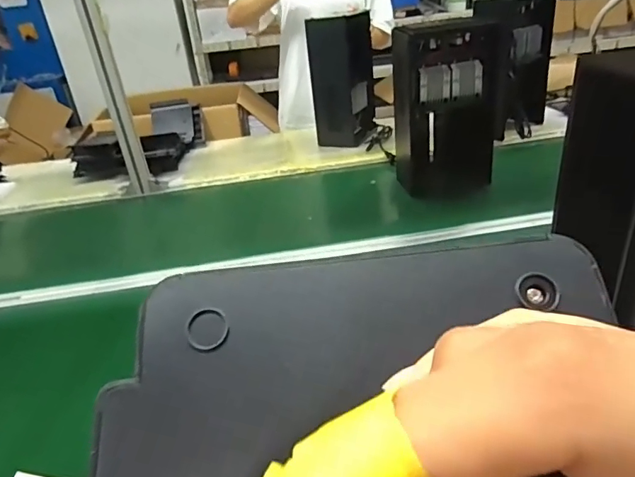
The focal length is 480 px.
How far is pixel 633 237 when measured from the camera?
0.53 m

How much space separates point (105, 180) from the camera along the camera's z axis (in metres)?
1.38

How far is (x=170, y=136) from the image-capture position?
1.43 m

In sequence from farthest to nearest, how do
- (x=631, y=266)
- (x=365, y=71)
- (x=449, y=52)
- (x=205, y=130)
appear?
1. (x=205, y=130)
2. (x=365, y=71)
3. (x=449, y=52)
4. (x=631, y=266)

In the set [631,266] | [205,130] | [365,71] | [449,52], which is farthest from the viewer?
[205,130]

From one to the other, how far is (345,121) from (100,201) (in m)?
0.70

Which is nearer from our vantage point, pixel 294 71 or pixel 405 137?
pixel 405 137

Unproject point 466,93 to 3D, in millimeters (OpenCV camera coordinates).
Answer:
(320, -310, 1010)

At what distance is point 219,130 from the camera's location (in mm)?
1614

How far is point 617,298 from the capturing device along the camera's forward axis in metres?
0.56

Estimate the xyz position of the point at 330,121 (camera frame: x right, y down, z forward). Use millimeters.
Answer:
(38, -343, 1392)

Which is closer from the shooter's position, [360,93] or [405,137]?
[405,137]

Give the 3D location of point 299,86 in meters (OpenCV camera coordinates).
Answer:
(-0.060, -0.506, 1.584)

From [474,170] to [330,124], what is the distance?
47.9 centimetres

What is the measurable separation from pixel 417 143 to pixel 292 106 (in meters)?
0.68

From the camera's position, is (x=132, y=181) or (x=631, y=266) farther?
(x=132, y=181)

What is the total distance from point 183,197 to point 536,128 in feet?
3.34

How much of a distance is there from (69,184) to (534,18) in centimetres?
135.0

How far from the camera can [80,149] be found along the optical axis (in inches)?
55.55

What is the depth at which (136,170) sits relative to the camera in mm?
1229

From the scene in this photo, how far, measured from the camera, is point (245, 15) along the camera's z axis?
1.50 m

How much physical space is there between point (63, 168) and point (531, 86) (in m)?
1.36

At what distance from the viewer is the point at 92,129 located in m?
1.58
